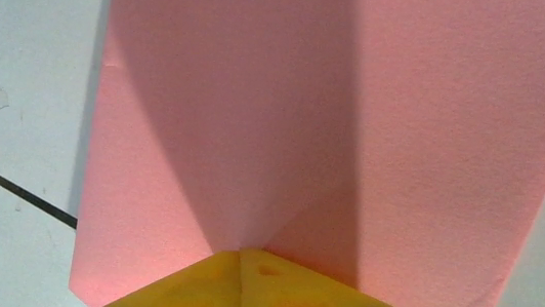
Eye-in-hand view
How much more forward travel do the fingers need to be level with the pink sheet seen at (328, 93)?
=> Roughly 0.5 cm.
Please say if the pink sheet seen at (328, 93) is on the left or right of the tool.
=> Right, I think.
